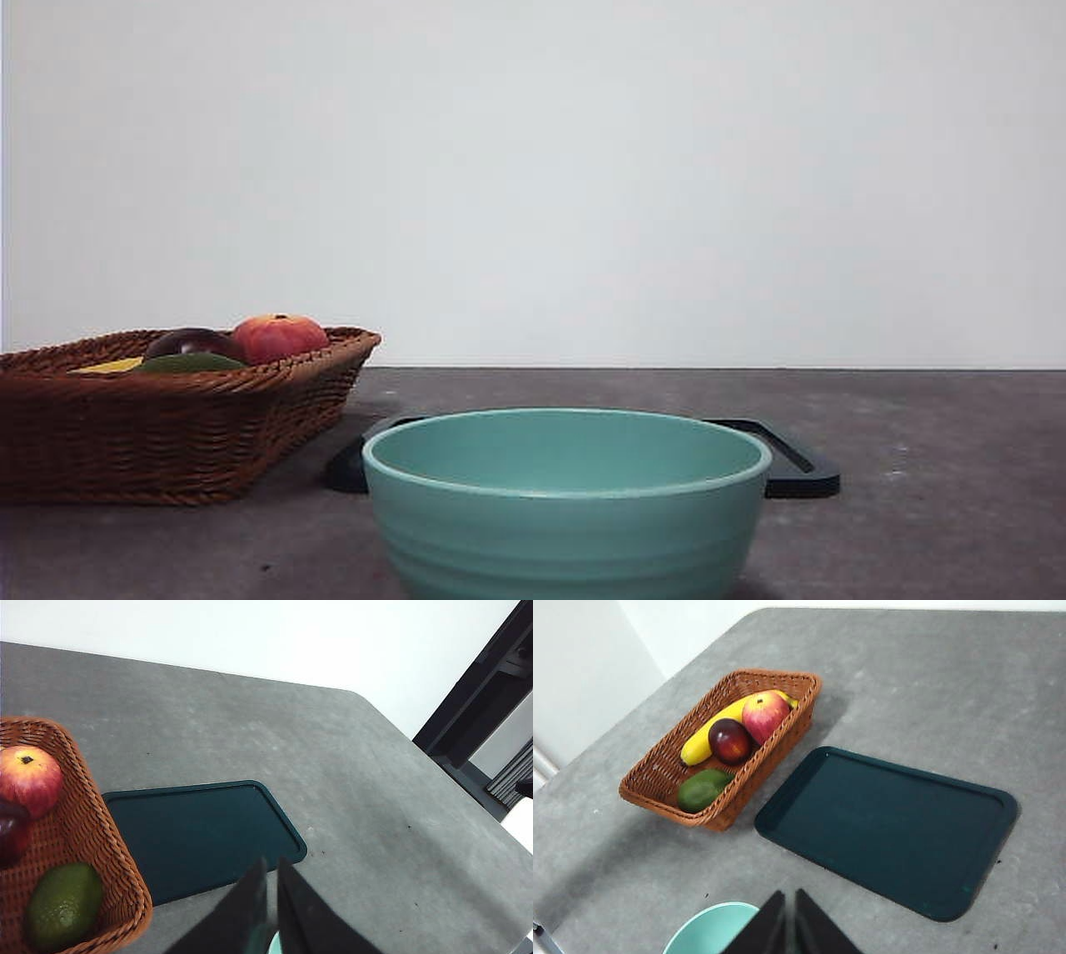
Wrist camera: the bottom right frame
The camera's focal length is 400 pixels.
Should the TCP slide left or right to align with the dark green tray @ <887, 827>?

Right, judging by the image.

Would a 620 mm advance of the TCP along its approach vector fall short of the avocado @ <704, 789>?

Nope.

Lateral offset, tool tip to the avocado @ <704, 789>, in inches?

About 4.2 in to the left.

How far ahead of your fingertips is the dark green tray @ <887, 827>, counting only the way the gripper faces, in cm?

Approximately 30.3 cm.

